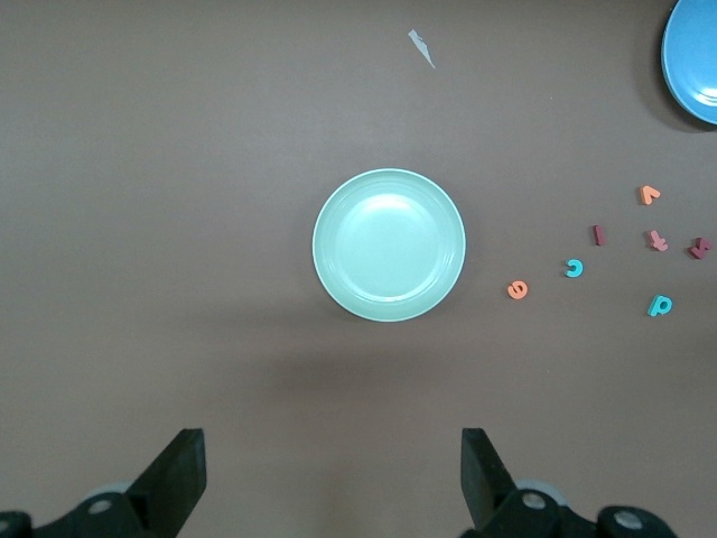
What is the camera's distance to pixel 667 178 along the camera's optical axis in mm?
587

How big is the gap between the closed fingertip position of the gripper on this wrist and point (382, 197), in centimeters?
43.5

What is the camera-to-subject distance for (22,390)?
59.0 cm

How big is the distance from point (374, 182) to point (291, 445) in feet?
1.263

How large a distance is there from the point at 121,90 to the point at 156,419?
0.440 metres

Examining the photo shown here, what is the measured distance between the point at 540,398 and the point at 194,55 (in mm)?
656

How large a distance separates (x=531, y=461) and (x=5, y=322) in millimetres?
760

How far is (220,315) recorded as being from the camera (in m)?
0.587

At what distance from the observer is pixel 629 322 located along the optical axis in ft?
2.011

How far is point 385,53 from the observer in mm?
548

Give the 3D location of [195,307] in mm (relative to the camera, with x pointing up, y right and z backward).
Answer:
(-46, -224, -584)

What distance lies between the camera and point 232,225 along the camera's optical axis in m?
0.571

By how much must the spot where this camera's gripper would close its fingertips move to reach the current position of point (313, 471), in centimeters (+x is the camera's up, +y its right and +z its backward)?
(-22.3, -6.0, -46.0)

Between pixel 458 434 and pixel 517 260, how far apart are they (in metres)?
0.262

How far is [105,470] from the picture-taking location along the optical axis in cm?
61.1

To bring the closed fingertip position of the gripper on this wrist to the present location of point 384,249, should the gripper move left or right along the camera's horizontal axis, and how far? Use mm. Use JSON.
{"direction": "right", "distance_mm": 41}

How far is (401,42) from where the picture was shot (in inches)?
21.54

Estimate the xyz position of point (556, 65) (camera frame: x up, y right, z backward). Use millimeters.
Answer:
(270, 252, -559)

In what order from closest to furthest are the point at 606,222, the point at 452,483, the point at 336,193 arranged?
the point at 336,193 < the point at 606,222 < the point at 452,483

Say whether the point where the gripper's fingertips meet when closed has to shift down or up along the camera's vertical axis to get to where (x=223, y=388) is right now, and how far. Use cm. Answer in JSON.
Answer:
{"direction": "down", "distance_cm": 9.7}

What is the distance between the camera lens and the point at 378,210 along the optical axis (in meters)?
0.570

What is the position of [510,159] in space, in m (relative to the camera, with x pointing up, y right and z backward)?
(0.151, 0.197, -0.574)

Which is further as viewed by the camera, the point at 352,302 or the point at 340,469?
the point at 340,469

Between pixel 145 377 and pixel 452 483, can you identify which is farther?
pixel 452 483

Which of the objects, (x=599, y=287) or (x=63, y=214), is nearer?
(x=63, y=214)

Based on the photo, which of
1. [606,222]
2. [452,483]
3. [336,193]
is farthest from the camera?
[452,483]

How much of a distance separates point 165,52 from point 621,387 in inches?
30.26
